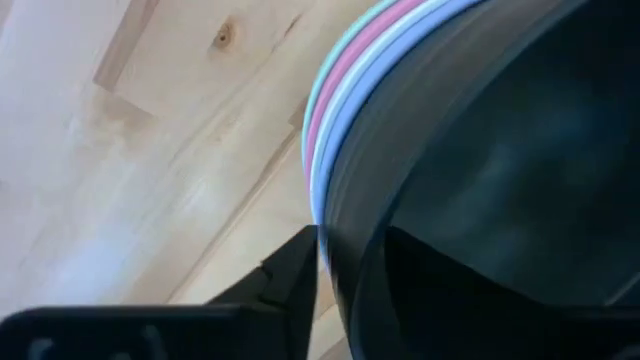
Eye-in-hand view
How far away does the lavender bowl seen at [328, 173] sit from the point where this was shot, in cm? Its depth is about 11.0 cm.
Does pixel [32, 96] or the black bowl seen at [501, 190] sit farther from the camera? Pixel [32, 96] is farther.
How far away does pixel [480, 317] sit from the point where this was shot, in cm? Somewhere near 5.5 cm.
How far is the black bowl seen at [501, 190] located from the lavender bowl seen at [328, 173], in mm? Roughly 94 mm in a straight line.
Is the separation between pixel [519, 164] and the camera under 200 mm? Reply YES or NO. YES
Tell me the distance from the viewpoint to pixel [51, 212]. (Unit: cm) Roughly 23.3 cm from the viewpoint.
